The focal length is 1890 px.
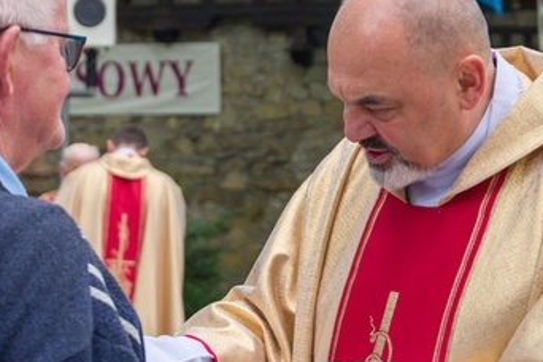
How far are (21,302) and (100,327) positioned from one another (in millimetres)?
107

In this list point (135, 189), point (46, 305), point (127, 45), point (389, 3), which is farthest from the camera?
point (127, 45)

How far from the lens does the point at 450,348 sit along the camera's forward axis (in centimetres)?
307

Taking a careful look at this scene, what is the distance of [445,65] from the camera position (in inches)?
120

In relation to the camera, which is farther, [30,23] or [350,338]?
[350,338]

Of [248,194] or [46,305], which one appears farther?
[248,194]

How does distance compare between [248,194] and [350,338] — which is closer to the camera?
[350,338]

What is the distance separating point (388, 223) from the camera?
332cm

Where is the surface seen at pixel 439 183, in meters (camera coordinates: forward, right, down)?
(3.24, 0.29, 0.00)

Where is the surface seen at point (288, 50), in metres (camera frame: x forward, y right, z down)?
(19.17, 0.17, -1.33)

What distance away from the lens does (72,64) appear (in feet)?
7.56

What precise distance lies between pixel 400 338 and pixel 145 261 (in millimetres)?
8598

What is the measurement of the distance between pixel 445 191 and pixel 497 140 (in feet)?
0.52

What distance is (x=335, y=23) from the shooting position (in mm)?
3072

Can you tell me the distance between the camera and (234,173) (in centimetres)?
1962

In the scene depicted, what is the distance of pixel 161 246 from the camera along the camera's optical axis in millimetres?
11763

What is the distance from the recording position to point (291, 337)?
11.0 feet

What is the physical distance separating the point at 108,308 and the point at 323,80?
17271 mm

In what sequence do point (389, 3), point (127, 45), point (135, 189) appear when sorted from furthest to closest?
point (127, 45), point (135, 189), point (389, 3)

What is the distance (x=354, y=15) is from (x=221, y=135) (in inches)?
654

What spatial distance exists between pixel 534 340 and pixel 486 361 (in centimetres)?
16

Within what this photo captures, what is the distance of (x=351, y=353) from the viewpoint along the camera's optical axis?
3239 millimetres

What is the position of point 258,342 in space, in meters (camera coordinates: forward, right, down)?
(3.30, -0.02, 0.28)
